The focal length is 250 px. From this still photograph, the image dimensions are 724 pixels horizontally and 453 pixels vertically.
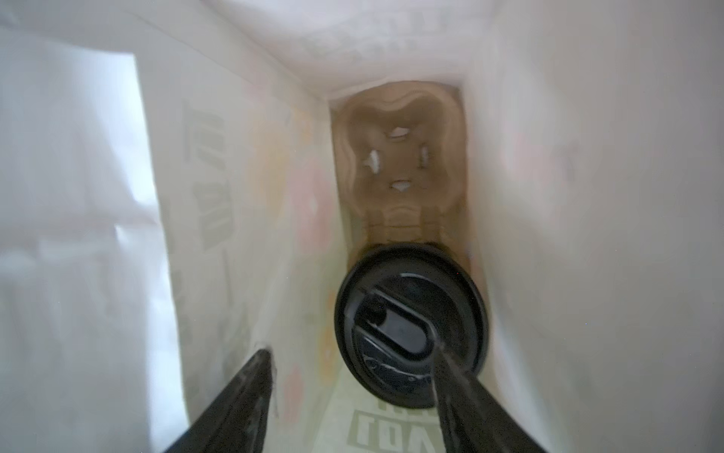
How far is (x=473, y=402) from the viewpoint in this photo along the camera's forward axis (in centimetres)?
6.7

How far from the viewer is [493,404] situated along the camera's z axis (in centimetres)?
6.5

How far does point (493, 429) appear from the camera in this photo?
2.30 inches

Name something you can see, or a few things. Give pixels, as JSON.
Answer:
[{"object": "lidded cup", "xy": [407, 325]}]

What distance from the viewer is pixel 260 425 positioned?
8.4cm

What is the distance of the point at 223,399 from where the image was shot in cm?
7.0

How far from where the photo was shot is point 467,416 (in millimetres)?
70
